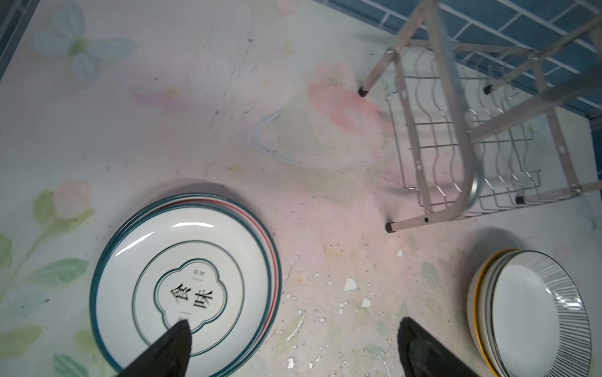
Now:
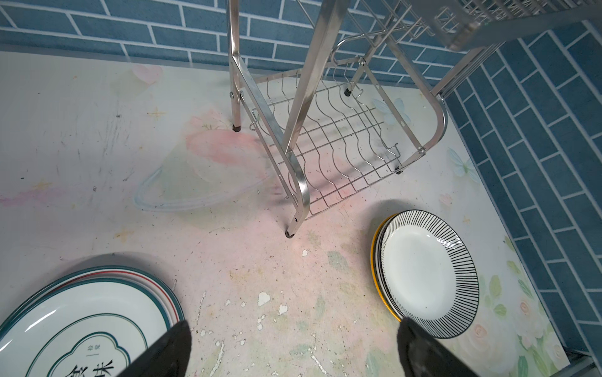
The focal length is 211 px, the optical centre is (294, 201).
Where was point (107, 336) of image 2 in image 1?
[212, 266]
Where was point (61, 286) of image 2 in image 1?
[181, 202]
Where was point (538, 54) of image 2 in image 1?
out of view
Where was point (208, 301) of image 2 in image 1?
[299, 266]
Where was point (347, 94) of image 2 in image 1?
[487, 92]
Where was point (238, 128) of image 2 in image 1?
[365, 93]
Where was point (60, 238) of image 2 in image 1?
[180, 152]
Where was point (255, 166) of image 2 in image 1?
[370, 142]
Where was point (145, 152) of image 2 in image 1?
[269, 89]
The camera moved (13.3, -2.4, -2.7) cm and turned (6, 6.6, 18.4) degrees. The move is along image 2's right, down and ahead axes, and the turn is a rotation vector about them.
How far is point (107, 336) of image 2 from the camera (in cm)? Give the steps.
Match in image 1: (212, 266)
Lens distortion: small, but non-square pixels can throw off triangulation
Estimated depth ≈ 26.2 cm
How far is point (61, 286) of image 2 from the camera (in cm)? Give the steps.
Match in image 1: (181, 202)
Lens distortion: small, but non-square pixels can throw off triangulation
Estimated depth ≈ 25.6 cm
